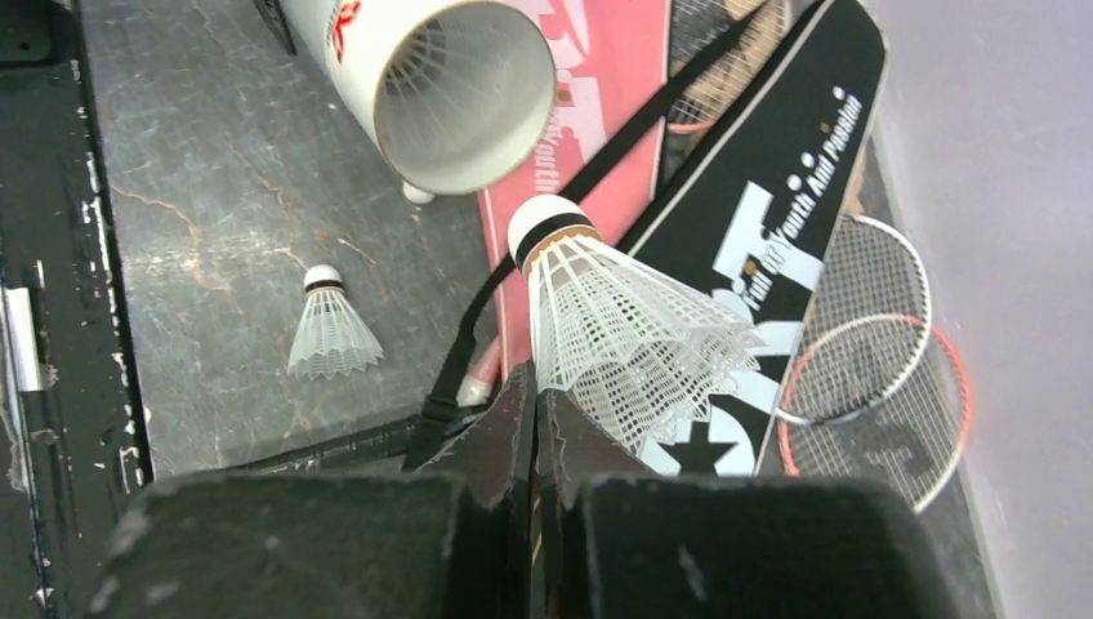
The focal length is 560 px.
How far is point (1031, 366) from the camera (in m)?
0.517
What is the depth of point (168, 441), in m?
0.384
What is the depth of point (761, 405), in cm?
46.7
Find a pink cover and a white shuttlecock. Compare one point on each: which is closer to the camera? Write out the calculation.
Pink cover: at (605, 35), depth ≈ 47.6 cm
White shuttlecock: at (335, 347), depth ≈ 37.2 cm
Depths: 37.2 < 47.6
Answer: white shuttlecock
